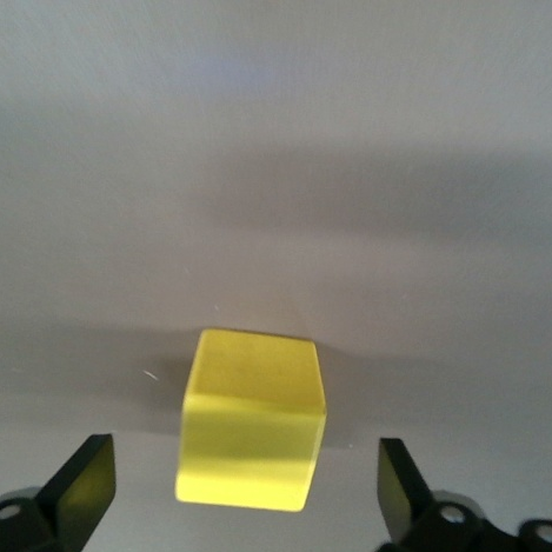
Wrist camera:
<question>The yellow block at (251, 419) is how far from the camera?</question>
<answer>15.5 cm</answer>
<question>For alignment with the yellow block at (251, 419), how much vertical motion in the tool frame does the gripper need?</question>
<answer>up: 1.5 cm</answer>
